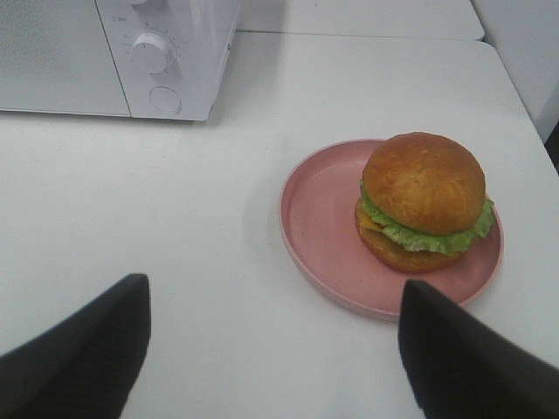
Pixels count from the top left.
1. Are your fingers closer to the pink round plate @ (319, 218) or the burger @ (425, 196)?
The burger.
